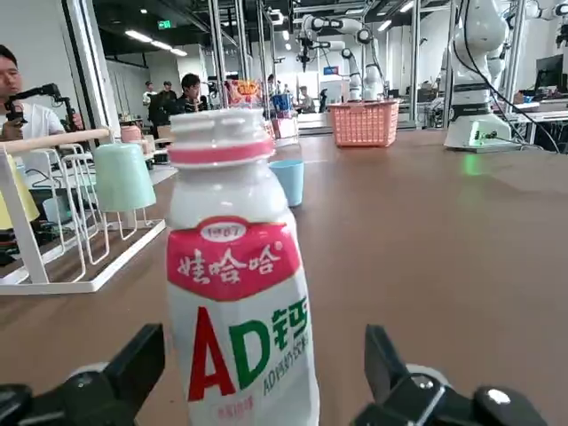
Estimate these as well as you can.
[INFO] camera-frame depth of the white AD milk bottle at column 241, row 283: 11.2 centimetres
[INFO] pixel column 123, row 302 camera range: 38.4 centimetres
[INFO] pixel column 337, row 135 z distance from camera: 144.4 centimetres
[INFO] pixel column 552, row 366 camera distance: 25.2 centimetres
